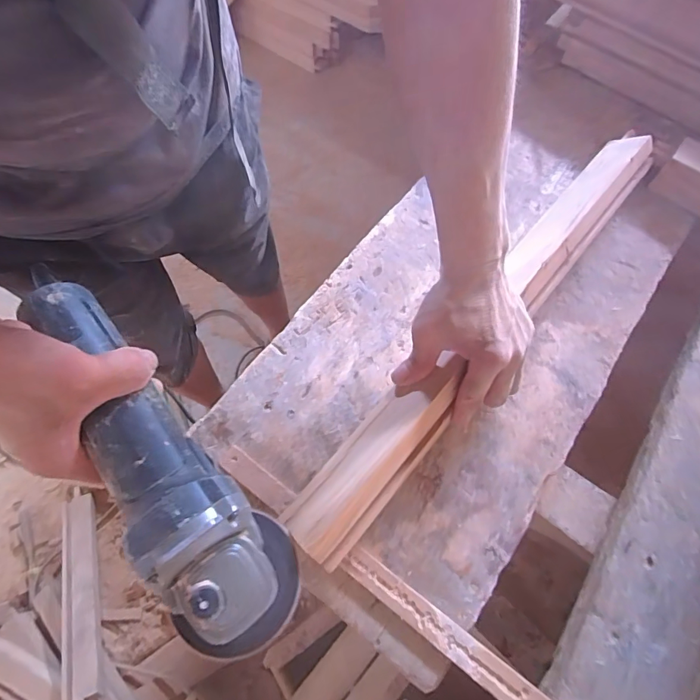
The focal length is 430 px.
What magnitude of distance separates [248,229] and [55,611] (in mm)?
865

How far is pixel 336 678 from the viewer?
2.129 ft

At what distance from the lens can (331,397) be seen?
437mm

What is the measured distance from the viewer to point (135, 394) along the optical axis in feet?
0.932

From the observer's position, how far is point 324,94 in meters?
1.628

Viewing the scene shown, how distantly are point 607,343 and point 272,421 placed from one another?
0.367 metres

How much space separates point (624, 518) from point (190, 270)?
1153 millimetres

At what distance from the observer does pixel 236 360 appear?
3.897ft

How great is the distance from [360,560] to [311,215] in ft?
3.868

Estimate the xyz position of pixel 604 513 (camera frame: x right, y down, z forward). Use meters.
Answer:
(0.251, 0.161, 0.437)

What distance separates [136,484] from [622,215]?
23.95 inches

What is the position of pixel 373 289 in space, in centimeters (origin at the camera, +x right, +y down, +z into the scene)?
(2.6, -6.9, 48.6)

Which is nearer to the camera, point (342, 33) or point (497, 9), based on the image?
point (497, 9)

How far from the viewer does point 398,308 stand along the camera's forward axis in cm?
47.8

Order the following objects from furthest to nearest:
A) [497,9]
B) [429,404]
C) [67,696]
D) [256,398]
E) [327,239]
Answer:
[327,239] → [67,696] → [256,398] → [429,404] → [497,9]

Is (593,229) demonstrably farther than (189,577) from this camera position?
Yes

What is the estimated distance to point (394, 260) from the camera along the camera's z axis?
50.7 centimetres

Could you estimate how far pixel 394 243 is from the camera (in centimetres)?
51.6

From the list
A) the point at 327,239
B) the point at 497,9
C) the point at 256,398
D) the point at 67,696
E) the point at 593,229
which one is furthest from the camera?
the point at 327,239

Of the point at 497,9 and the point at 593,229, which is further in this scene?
the point at 593,229

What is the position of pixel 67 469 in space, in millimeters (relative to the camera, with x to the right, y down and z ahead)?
(-176, 74, 275)

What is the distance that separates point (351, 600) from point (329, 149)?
1488 millimetres

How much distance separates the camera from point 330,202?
1415 millimetres
